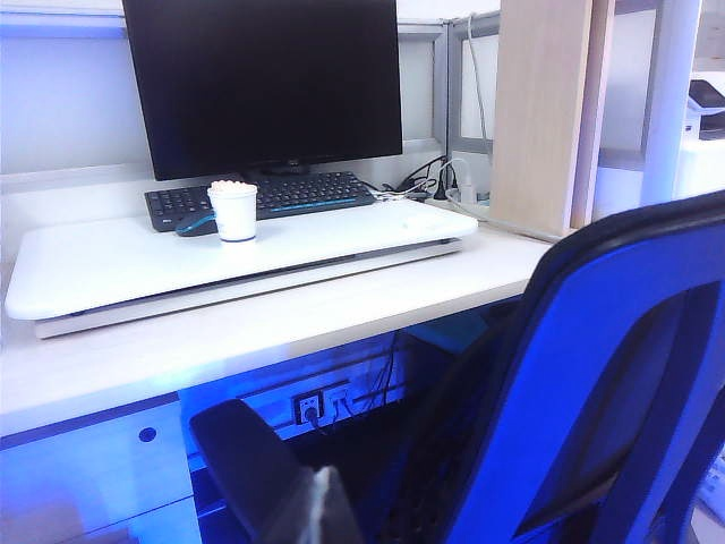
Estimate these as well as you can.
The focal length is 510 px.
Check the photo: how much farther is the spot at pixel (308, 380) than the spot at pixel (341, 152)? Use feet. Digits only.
1.0
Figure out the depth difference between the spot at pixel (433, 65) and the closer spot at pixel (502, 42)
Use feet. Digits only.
1.1
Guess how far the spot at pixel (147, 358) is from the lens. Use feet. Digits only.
2.0
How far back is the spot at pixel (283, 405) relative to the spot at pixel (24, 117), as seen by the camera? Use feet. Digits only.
1.7
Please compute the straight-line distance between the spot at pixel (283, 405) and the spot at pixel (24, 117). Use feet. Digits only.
3.1
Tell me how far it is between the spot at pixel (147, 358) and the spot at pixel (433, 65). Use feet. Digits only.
3.6
